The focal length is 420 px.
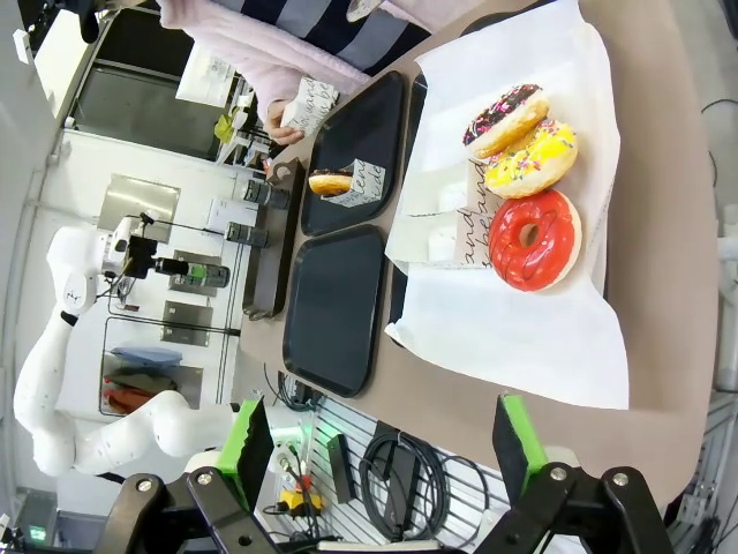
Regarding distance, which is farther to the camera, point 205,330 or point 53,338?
point 205,330

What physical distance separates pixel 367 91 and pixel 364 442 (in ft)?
2.288

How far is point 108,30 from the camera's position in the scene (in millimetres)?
3234

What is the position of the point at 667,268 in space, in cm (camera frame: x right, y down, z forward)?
(22.8, -1.3, 26.4)

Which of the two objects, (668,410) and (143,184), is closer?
(668,410)

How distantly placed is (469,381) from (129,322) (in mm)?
3958

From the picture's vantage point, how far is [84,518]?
318.7 cm

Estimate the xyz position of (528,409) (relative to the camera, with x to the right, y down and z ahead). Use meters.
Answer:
(0.146, 0.114, 0.354)

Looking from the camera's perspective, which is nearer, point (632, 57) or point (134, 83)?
point (632, 57)

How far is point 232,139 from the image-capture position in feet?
8.049

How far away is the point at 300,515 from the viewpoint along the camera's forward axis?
3.069 ft

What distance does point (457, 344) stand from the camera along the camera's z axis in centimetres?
42.0

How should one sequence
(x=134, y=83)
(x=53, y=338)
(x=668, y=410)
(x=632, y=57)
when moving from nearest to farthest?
(x=668, y=410)
(x=632, y=57)
(x=53, y=338)
(x=134, y=83)

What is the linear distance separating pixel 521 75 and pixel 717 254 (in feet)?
0.946

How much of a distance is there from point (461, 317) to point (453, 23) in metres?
0.446

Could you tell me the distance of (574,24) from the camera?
1.074 ft

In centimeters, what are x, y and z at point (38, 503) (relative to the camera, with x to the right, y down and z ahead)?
(-346.6, 228.5, 291.8)

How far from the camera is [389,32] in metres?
0.732

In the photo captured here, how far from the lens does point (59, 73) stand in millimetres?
2759

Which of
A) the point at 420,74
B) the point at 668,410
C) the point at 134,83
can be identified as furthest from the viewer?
the point at 134,83

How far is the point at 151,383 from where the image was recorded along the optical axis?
3.654 metres

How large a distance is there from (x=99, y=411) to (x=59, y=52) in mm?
3526

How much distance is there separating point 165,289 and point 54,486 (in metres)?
2.492
